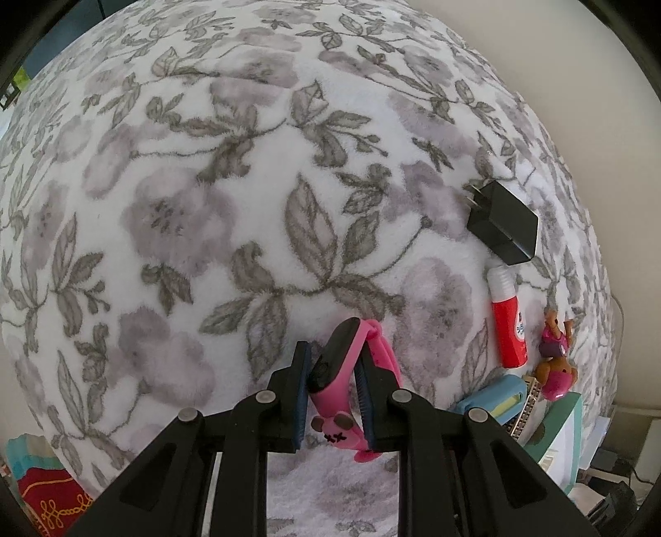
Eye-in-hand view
Operator: closest to cam between the spot at pixel x=377, y=444 and the spot at pixel x=152, y=371?
Robot: The spot at pixel x=377, y=444.
Operator: Work out how far the spot at pixel x=544, y=336 is from the camera's viewpoint.
Robot: Roughly 165 mm.
Operator: Say the depth of the spot at pixel x=345, y=469.
Robot: Roughly 126 mm.
Operator: What's the distance between the spot at pixel x=377, y=444 and the spot at pixel x=152, y=371?
Robot: Roughly 119 mm.
